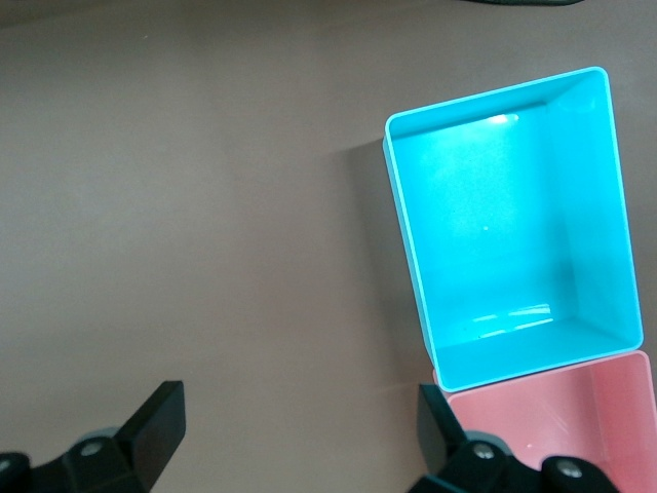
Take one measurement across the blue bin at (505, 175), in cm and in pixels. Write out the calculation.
Physical size ~ 24.4 cm
Edges: (407, 254), (625, 207)
Apparent size = sqrt((625 - 407)**2 + (254 - 207)**2) = 223 px
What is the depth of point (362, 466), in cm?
57.9
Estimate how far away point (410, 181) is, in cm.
52.8
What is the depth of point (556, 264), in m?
0.542
